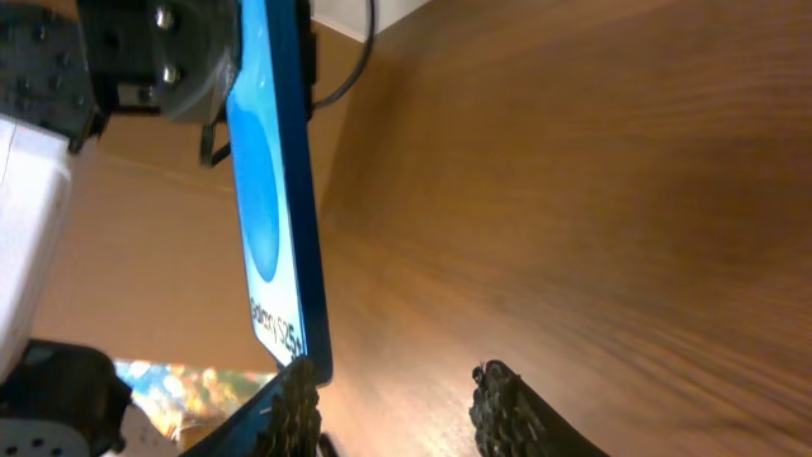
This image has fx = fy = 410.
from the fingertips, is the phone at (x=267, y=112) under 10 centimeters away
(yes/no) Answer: Yes.
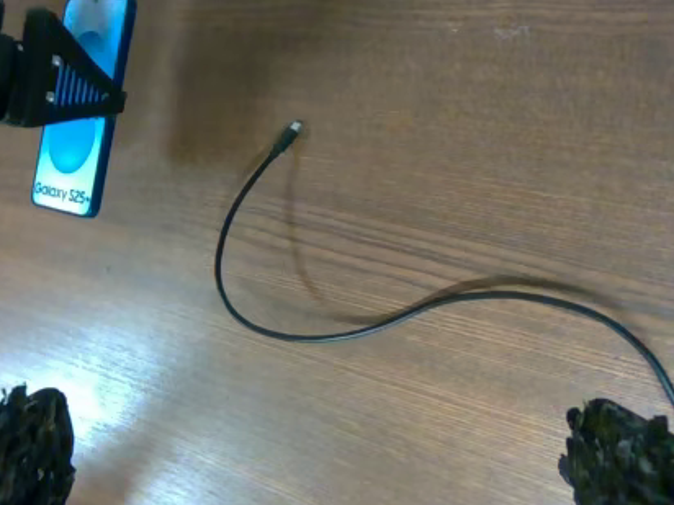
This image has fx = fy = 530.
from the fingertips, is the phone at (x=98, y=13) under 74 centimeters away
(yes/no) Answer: Yes.
